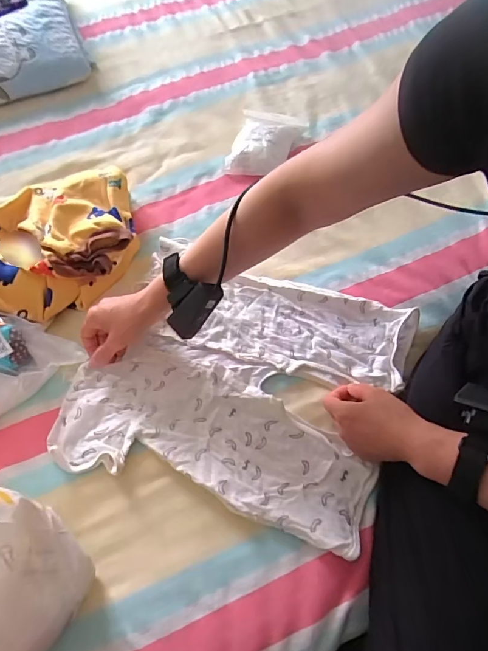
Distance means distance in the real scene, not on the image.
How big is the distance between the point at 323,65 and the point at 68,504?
92.0cm

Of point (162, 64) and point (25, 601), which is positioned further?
point (162, 64)

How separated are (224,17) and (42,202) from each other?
67.6 centimetres

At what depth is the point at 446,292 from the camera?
1.905 ft

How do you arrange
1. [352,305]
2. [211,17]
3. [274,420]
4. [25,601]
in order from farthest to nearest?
[211,17], [352,305], [274,420], [25,601]

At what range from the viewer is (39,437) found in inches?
20.76

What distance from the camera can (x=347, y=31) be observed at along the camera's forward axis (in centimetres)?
89.2

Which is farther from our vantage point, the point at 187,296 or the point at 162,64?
the point at 162,64

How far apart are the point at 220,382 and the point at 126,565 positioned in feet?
0.738

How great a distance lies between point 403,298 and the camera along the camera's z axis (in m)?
0.578

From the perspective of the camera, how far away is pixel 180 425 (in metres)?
0.504

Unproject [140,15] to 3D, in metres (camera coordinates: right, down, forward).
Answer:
(-0.250, -0.748, 0.966)

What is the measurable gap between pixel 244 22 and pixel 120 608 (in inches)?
44.38

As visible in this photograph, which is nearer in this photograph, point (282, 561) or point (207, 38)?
point (282, 561)

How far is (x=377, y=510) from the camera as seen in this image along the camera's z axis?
1.533 ft

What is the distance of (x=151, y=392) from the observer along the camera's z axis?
0.529 meters

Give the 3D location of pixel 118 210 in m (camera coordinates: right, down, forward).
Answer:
(-0.192, -0.177, 0.621)

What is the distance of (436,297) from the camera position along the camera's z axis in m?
0.576

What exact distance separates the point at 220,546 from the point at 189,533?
3.8cm

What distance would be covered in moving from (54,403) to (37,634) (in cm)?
25.7

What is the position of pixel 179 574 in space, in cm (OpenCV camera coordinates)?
(-6.9, 26.7, 44.4)

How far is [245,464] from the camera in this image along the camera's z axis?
1.582 feet

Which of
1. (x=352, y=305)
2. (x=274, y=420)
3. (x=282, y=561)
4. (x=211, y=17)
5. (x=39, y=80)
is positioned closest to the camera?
(x=282, y=561)
